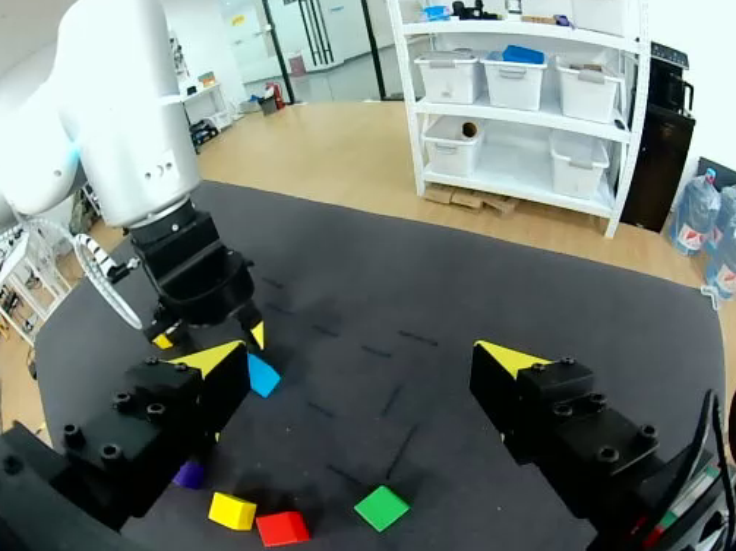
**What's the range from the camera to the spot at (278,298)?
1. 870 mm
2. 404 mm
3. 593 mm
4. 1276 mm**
2

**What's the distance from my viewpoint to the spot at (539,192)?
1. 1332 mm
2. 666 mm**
1

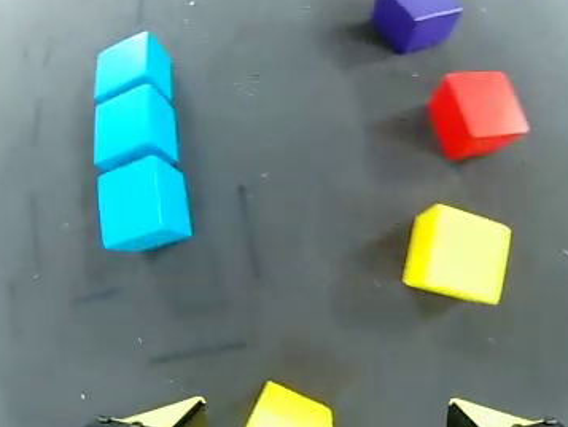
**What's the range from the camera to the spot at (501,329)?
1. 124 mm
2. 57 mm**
1

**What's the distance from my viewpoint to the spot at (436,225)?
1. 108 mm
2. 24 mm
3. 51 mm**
1

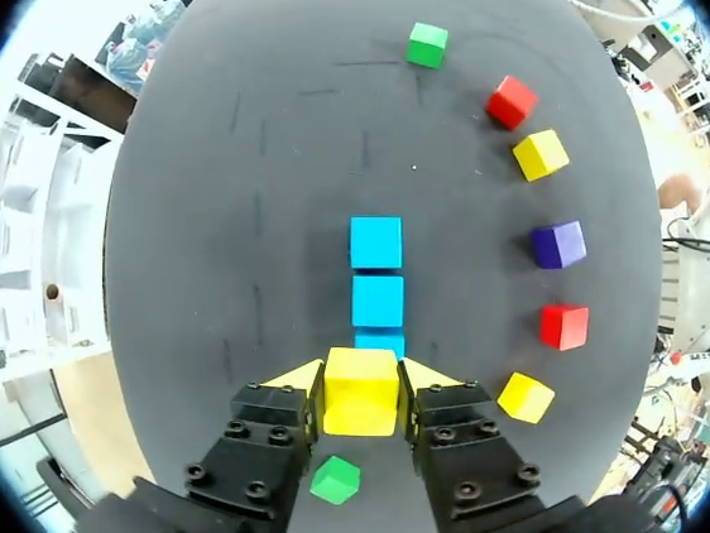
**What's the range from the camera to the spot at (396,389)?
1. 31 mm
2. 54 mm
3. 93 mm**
3

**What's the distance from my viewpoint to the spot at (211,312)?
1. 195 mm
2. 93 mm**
1

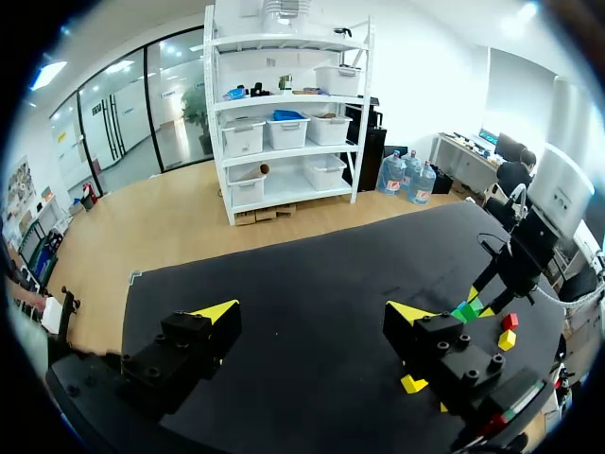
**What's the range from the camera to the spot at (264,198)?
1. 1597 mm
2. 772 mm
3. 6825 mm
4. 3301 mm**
1

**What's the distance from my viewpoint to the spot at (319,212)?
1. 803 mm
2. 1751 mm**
2

